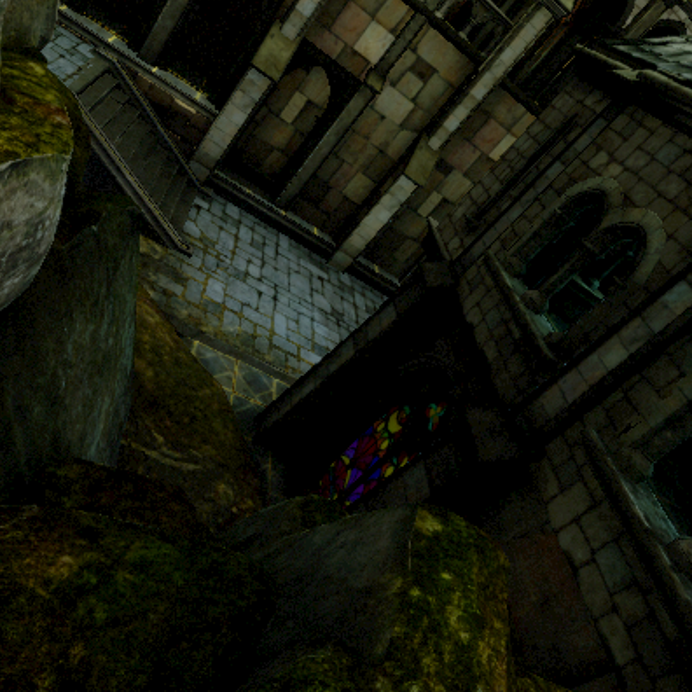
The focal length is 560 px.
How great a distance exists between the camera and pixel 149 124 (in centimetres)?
1629

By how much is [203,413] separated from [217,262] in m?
6.19

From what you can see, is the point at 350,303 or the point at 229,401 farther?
the point at 350,303

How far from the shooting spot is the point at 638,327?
6144mm

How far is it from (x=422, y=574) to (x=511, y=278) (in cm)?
635

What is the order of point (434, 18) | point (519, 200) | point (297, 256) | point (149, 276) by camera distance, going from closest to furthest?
point (519, 200) → point (149, 276) → point (434, 18) → point (297, 256)

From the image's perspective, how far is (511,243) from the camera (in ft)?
29.0

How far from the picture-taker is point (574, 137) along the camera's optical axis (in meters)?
8.85

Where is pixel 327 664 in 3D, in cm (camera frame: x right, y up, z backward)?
(-8, -138, -271)

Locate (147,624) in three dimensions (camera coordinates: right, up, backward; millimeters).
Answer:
(-1066, -1462, -3274)

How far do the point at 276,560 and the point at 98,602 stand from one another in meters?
1.29

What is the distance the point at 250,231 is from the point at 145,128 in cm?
454

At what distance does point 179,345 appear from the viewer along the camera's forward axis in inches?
478

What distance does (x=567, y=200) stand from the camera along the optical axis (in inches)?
321

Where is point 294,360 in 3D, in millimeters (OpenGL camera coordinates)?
(-1378, -291, -15195)

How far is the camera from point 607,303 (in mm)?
6802

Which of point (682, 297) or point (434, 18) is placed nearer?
point (682, 297)

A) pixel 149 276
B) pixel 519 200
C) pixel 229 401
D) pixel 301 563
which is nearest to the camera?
pixel 301 563

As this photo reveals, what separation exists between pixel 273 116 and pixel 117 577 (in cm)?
1712

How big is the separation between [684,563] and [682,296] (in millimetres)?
2575

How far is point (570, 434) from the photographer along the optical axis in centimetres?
653

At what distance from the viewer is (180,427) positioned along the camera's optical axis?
10.3 m

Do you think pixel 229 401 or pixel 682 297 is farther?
pixel 229 401
